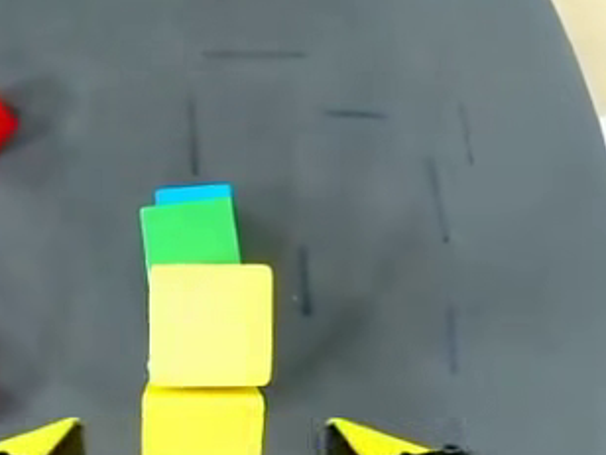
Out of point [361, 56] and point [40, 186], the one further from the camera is point [361, 56].
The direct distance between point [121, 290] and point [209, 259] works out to 7.1 centimetres.
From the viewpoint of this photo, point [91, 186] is 17.6 centimetres away.
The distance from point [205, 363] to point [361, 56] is 20.0 centimetres.
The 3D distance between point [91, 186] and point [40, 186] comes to 2.6 centimetres.
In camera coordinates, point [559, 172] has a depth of 26.4 centimetres.
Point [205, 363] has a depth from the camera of 9.3 centimetres.
